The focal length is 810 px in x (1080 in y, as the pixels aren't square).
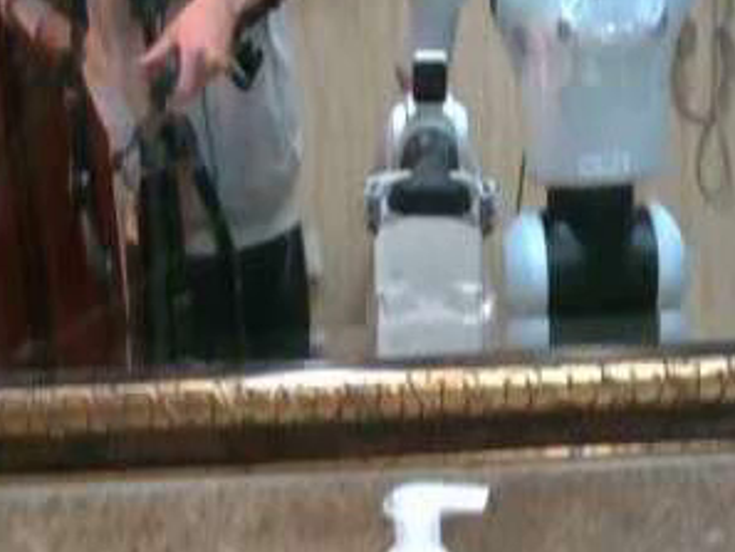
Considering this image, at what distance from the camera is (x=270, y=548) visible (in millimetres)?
409

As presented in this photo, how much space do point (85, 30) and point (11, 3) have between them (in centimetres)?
15.4

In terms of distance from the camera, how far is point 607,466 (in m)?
0.39

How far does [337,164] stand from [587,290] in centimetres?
150.3

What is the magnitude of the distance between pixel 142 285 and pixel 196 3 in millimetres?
364

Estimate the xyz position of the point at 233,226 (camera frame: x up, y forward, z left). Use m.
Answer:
(0.054, 1.235, 0.200)

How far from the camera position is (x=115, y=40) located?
1203 millimetres

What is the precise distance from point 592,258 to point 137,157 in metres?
0.69

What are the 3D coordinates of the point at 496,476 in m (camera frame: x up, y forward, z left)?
(-0.076, 0.395, -0.066)

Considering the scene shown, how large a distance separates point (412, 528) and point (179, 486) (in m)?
0.15

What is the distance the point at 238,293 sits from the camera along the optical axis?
4.134ft

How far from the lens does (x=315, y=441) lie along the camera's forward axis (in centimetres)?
40.1

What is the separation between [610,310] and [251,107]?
595 mm

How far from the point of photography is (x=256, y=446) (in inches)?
15.90

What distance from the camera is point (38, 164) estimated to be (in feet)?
4.75

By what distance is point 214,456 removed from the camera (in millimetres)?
406

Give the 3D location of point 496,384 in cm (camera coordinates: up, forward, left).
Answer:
(-4.0, 38.5, -6.3)

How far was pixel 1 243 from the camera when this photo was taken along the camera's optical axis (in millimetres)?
1458
